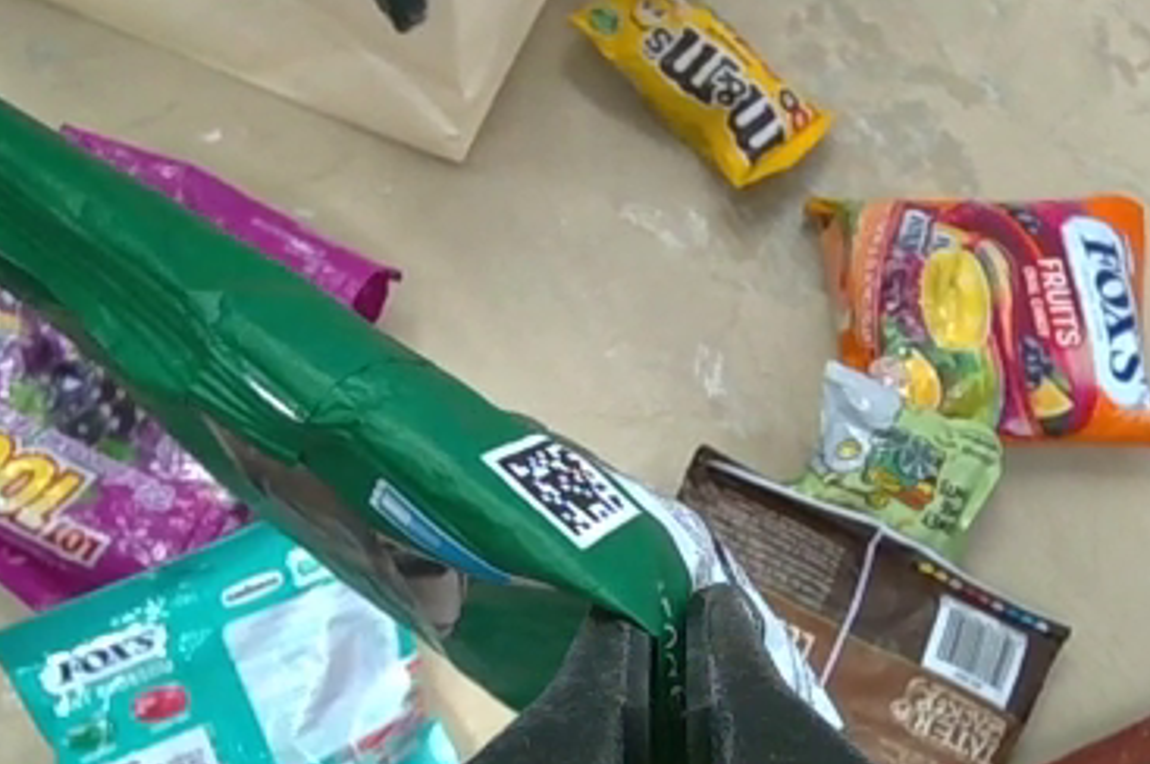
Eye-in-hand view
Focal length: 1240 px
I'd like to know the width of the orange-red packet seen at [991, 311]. 130 mm
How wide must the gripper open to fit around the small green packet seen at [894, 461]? 48 mm
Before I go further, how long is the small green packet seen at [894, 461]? 74 mm
